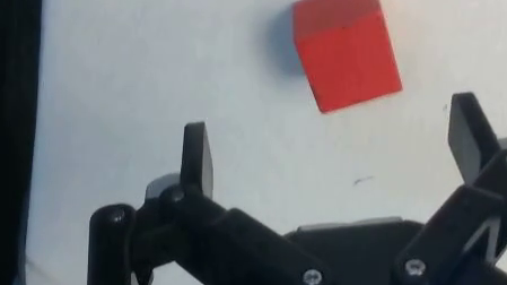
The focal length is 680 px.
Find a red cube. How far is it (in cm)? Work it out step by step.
Location: (342, 44)
Endpoints: (300, 58), (388, 32)
Apparent span = sqrt((388 - 300)**2 + (58 - 32)**2) = 92 px
Actual span ~ 4.8 cm
Depth = focal length * actual span / apparent span = 680 * 4.8 / 92 = 35.5 cm
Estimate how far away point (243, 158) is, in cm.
47.9
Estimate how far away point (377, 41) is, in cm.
36.5
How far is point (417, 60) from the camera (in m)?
0.427
